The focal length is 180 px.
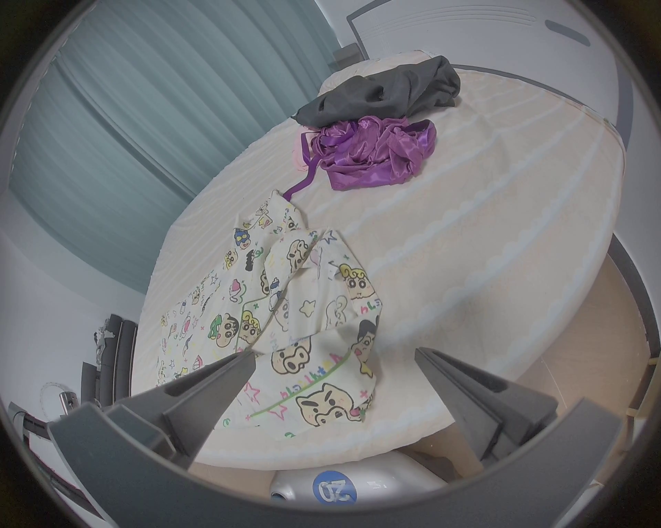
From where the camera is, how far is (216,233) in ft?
1.60

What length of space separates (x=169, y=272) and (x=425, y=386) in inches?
35.27

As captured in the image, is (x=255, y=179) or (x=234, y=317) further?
(x=255, y=179)

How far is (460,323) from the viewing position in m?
0.14

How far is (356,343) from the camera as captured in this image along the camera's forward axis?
16.1 cm

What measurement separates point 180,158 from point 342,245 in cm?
163.6

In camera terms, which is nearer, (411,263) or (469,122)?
(411,263)

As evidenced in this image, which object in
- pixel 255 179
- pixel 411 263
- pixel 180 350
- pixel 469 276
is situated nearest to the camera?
pixel 469 276

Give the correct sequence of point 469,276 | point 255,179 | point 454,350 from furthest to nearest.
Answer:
point 255,179 > point 469,276 > point 454,350

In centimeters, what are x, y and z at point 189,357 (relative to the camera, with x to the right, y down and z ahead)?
(-28.6, 19.1, 27.9)

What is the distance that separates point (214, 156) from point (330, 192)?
4.659 ft

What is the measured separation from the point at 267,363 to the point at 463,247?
239mm

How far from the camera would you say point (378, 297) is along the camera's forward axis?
18.8cm

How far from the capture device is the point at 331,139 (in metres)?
0.32

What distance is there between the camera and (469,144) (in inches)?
8.65

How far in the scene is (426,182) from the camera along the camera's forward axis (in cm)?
22.8

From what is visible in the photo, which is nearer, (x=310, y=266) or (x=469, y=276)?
(x=469, y=276)

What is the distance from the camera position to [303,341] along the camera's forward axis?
0.15 m

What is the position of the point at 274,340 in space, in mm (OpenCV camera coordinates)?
(-74, 103, 223)

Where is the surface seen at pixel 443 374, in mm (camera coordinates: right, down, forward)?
(49, 47, 61)

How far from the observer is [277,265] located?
26.5cm

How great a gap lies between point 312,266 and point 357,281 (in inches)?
2.69

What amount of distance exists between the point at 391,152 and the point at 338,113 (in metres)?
0.15
